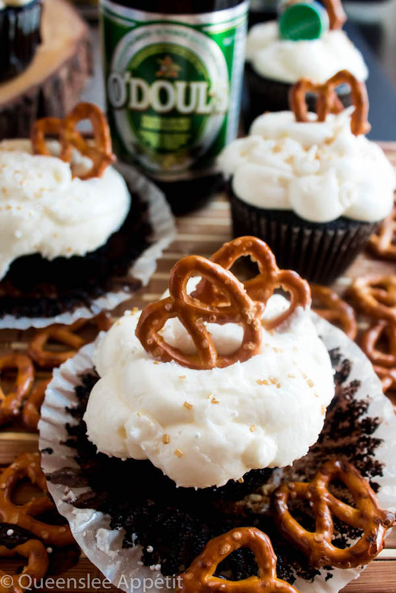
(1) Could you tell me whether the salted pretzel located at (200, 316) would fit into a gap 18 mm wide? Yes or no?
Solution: no
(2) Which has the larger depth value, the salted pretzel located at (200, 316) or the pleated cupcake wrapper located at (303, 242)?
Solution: That would be the pleated cupcake wrapper.
